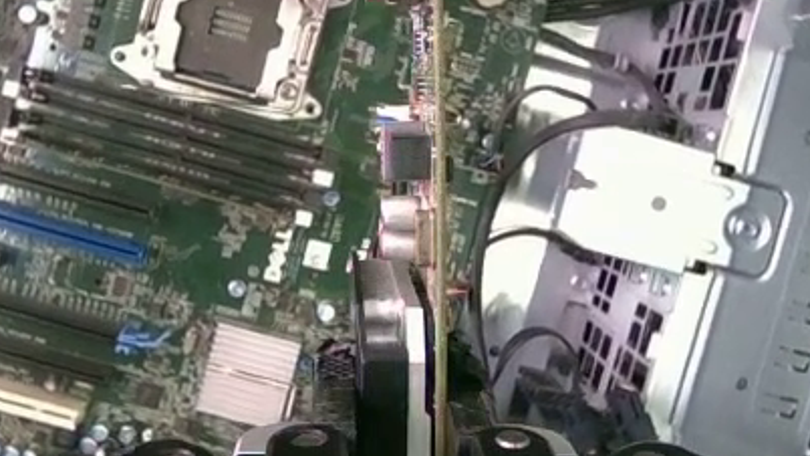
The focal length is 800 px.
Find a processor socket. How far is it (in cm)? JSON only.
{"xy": [232, 15], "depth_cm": 37.7}
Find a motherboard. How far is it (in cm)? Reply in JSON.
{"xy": [144, 79], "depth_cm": 37.7}
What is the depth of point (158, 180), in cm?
35.0
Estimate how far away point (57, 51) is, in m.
0.377
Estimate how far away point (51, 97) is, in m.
0.375
